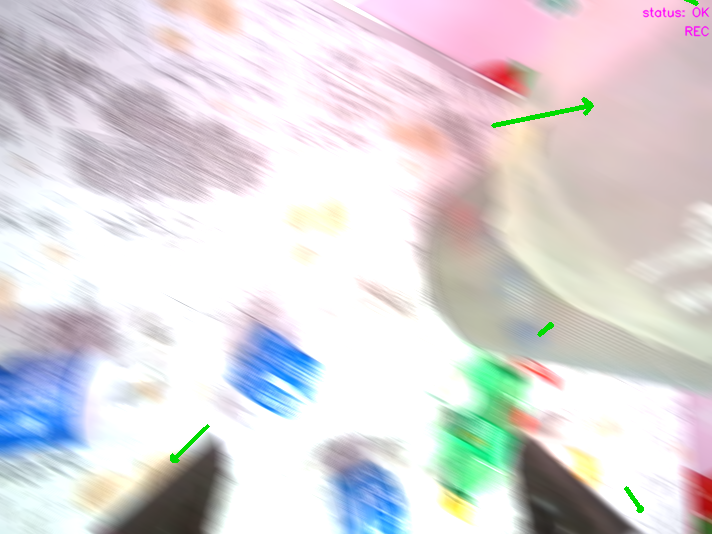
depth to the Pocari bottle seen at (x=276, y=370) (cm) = 22.8
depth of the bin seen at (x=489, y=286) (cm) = 26.6
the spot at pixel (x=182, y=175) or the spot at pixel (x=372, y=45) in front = spot at pixel (x=182, y=175)
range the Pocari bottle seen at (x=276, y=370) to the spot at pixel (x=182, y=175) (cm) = 19.0
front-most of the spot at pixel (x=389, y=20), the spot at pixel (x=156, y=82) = spot at pixel (x=156, y=82)
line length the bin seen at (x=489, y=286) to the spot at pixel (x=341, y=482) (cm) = 21.7
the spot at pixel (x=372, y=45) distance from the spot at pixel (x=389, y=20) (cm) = 5.9
